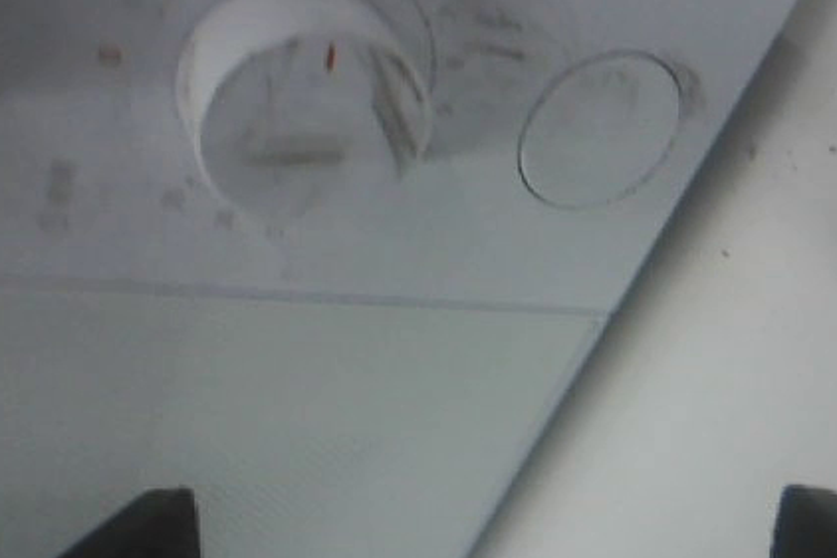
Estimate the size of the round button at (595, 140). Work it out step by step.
Physical size ≈ 3.5 cm
Edges: (569, 208), (631, 49)
Size in the image = √((631 − 569)² + (208 − 49)²) = 171 px
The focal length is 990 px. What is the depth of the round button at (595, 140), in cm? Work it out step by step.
Distance = focal length × physical size ÷ size in the image = 990 × 3.5 ÷ 171 = 20.3 cm
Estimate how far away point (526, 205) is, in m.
0.20
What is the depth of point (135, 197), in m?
0.17
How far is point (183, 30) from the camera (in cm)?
15.0
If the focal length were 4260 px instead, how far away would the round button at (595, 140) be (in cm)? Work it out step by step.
Distance = focal length × physical size ÷ size in the image = 4260 × 3.5 ÷ 171 = 87.2 cm
